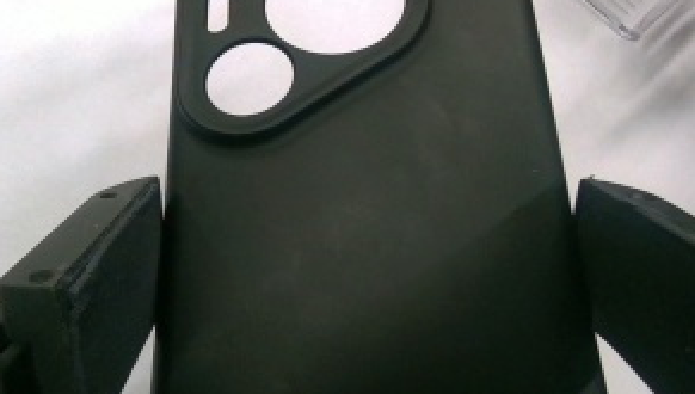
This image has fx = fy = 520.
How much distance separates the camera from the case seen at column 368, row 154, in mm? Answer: 95 mm.
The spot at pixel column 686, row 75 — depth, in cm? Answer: 29 cm.
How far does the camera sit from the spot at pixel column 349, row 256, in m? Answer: 0.09 m.
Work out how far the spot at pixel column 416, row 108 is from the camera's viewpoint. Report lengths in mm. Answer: 98 mm.
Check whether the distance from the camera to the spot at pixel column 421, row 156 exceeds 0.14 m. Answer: No.
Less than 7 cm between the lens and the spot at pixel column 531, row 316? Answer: No.
